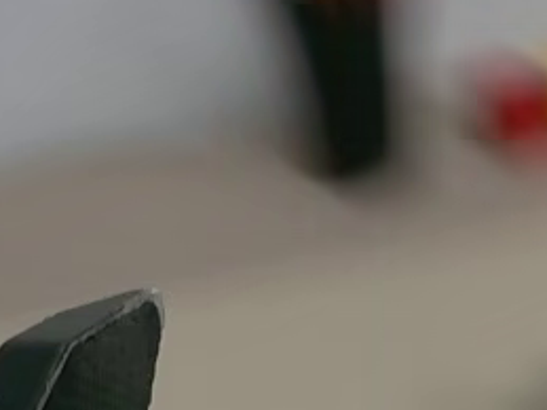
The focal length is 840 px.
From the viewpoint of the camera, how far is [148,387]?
100 mm

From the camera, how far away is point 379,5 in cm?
41.9

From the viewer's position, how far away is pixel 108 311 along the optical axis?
0.299 feet

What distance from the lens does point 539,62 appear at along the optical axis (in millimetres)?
555

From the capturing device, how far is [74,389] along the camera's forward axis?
7.6 centimetres
